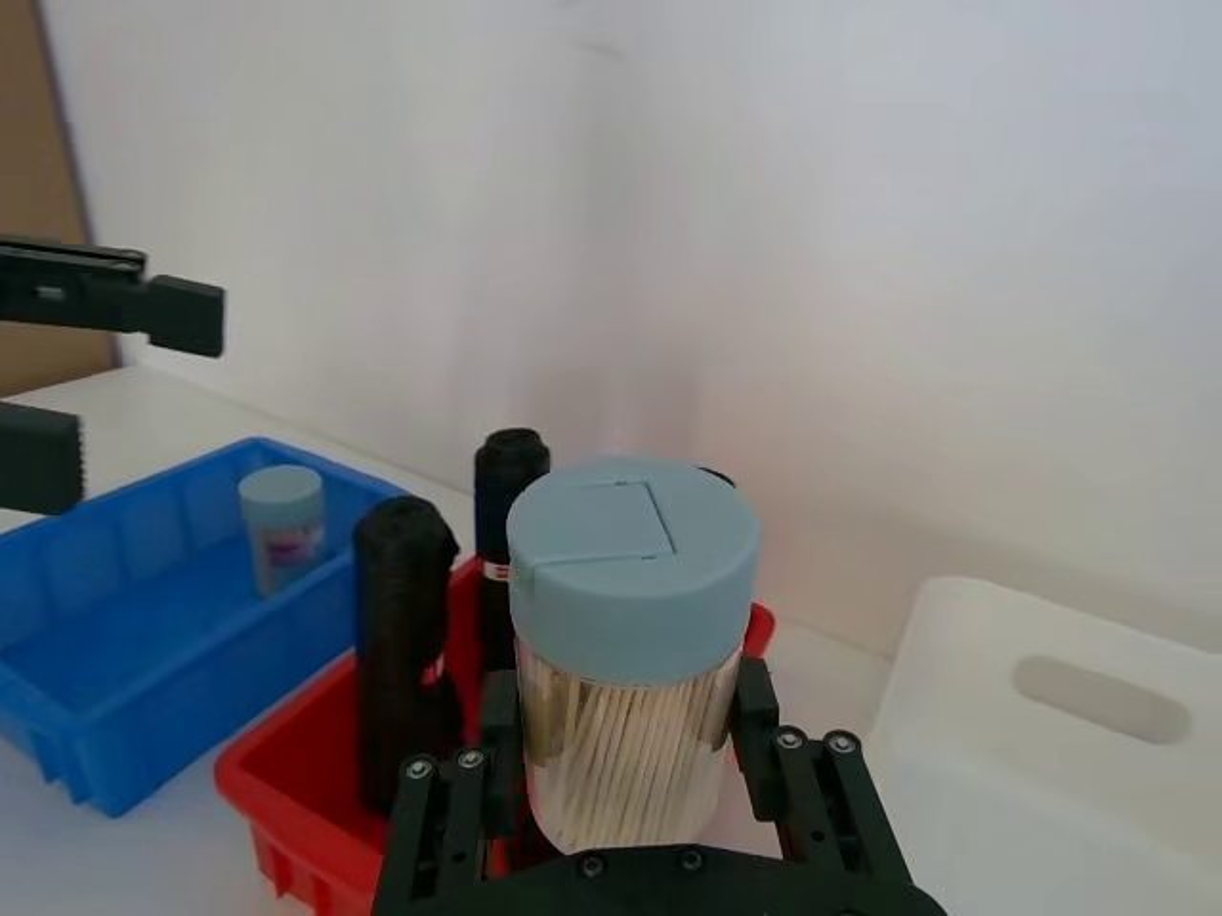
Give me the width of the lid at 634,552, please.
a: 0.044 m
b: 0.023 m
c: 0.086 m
a
